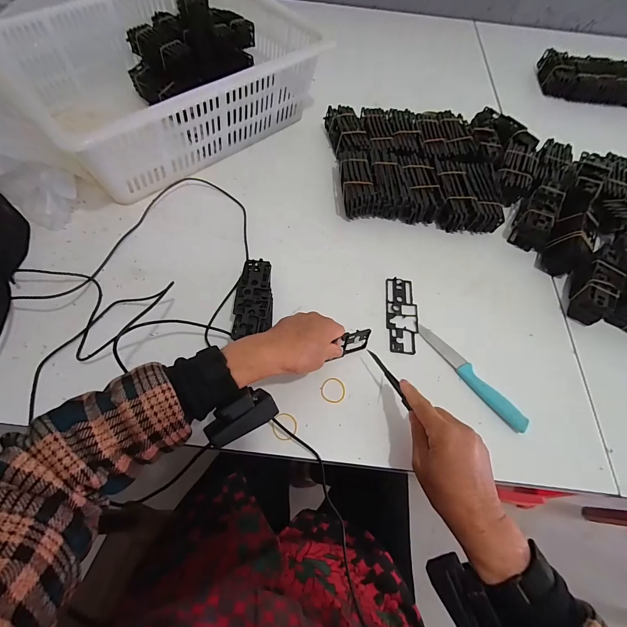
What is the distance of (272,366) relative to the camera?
314 millimetres

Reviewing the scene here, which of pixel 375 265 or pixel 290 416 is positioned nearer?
pixel 290 416

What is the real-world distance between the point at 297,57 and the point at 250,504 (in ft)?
2.419

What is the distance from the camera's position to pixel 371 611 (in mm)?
380

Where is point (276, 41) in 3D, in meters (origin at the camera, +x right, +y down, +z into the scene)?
(-0.076, -0.532, 0.668)

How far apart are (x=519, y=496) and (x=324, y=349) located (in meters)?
1.110

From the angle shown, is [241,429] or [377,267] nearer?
[241,429]

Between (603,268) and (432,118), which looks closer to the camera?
(603,268)

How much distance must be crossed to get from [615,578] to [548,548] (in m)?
0.165

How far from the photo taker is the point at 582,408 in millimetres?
435

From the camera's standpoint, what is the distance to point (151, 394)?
266 mm

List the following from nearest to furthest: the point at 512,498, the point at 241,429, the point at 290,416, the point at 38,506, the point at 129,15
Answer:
the point at 38,506
the point at 241,429
the point at 290,416
the point at 129,15
the point at 512,498

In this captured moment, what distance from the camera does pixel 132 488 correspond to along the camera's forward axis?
35.88 inches

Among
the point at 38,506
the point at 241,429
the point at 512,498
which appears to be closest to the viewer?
the point at 38,506

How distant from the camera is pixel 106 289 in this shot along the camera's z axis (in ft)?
1.495

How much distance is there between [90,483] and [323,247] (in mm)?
419

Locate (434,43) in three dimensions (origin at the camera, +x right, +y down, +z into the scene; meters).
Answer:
(0.329, -0.737, 0.955)

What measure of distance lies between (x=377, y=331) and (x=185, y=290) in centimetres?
28.2

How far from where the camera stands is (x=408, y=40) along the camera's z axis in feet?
3.123

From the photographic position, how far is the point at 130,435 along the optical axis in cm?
25.9

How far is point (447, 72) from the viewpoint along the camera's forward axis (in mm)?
890

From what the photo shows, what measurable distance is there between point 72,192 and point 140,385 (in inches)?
16.73

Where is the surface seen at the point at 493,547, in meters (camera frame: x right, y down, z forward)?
(0.154, 0.201, 0.279)
